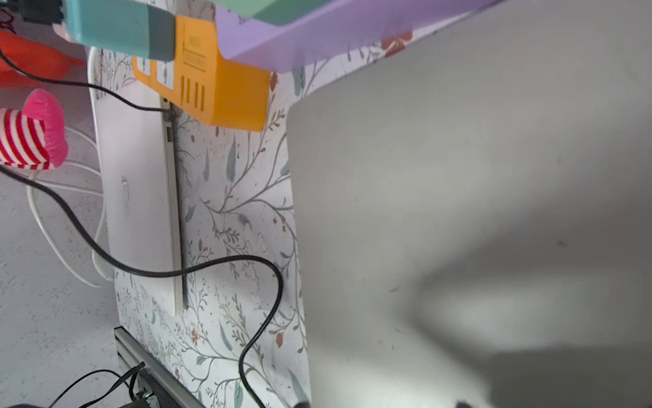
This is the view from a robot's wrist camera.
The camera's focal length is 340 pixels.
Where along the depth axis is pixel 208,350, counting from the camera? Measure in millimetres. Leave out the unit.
322

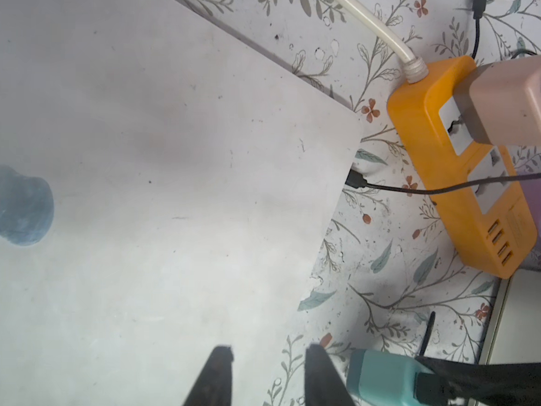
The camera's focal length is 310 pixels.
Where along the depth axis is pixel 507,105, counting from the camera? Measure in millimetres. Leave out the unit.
160

